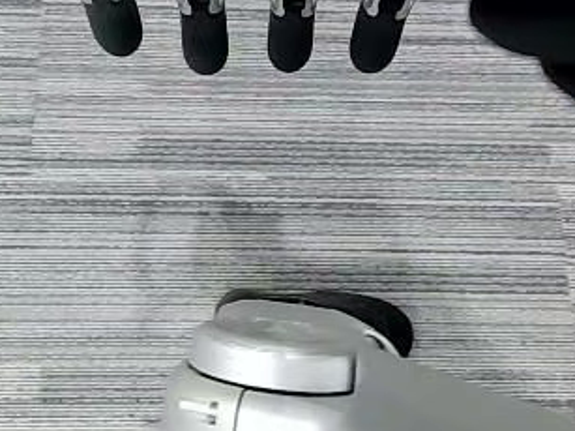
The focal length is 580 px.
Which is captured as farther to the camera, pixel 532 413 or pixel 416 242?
pixel 416 242

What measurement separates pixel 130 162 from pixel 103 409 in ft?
0.749

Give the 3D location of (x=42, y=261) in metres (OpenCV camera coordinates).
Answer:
(-0.231, 0.043, 0.538)

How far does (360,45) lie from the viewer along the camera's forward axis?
17.8 cm

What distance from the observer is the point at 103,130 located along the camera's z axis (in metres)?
0.560

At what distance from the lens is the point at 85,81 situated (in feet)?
1.855

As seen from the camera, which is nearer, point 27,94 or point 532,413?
point 532,413

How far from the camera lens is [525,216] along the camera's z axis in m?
0.599

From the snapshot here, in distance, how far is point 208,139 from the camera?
57.2 centimetres

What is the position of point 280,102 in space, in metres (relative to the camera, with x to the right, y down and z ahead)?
(-0.008, -0.115, 0.588)

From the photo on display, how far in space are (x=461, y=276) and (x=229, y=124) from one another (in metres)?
0.268

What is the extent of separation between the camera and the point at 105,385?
1.742 feet

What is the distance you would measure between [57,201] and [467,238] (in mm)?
398

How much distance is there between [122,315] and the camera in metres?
0.540

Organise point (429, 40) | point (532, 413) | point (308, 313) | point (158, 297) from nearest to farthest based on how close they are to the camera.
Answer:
point (532, 413), point (308, 313), point (158, 297), point (429, 40)

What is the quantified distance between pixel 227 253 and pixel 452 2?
36.0 centimetres

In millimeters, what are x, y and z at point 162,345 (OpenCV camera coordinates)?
(-116, 119, 540)

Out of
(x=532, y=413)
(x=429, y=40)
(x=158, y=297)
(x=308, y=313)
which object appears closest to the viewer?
(x=532, y=413)

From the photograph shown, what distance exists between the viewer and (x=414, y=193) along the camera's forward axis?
589 mm

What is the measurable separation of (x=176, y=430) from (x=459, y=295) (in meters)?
0.389

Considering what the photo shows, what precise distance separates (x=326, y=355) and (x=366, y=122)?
0.385 metres

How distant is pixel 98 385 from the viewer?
0.530 meters

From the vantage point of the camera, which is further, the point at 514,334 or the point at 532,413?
the point at 514,334
